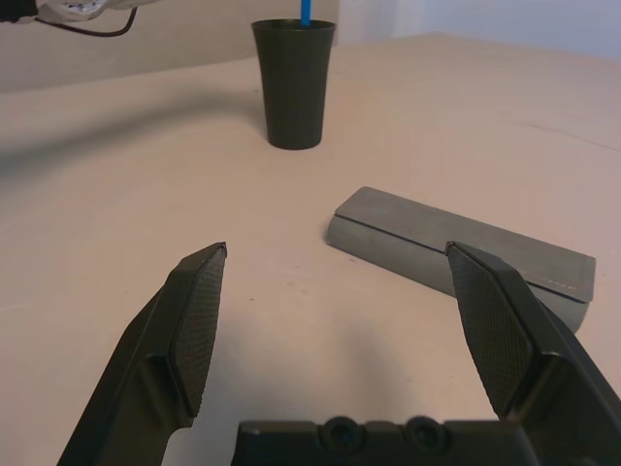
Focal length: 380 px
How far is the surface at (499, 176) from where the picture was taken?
I'd estimate 386 mm.
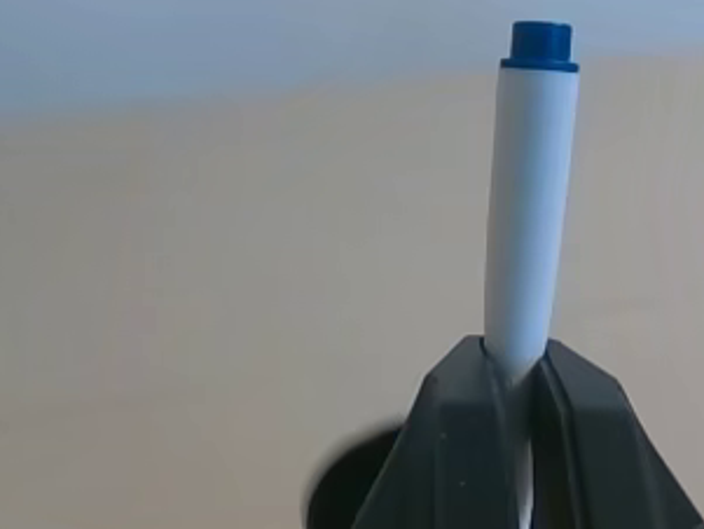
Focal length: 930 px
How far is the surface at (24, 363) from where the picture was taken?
I'd estimate 568 mm.
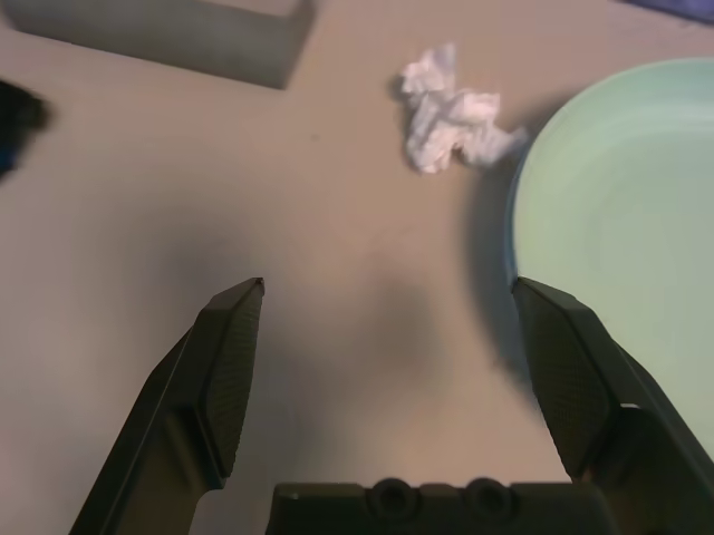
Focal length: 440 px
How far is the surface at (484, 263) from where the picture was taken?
I'd estimate 201 mm.
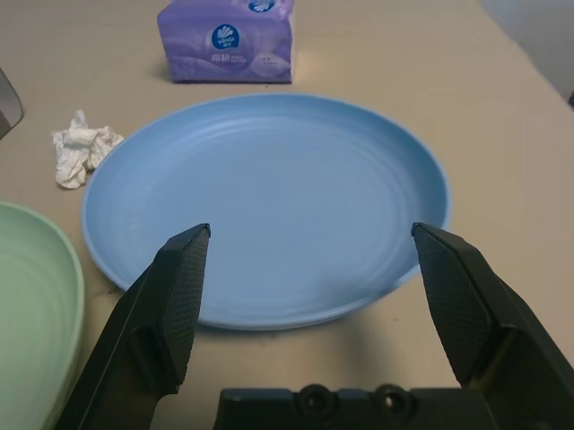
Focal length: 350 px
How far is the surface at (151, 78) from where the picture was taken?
I'd estimate 368 mm.
